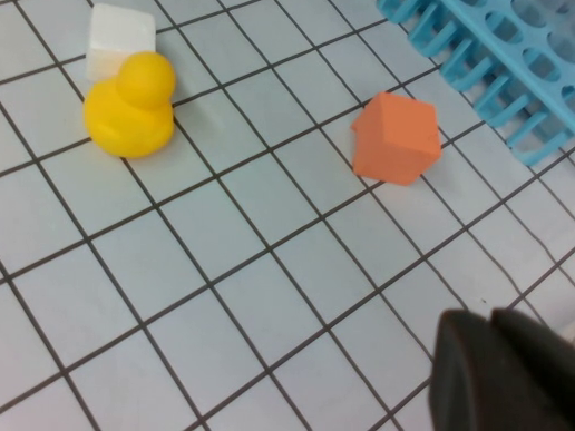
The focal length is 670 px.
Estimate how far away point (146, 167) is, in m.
0.348
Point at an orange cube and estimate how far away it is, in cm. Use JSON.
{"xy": [395, 129], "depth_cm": 36.4}
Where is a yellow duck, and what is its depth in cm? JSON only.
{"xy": [127, 107], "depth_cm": 33.4}
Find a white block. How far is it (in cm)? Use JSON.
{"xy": [123, 32], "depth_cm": 35.4}
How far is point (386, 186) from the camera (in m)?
0.386
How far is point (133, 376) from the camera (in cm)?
29.4
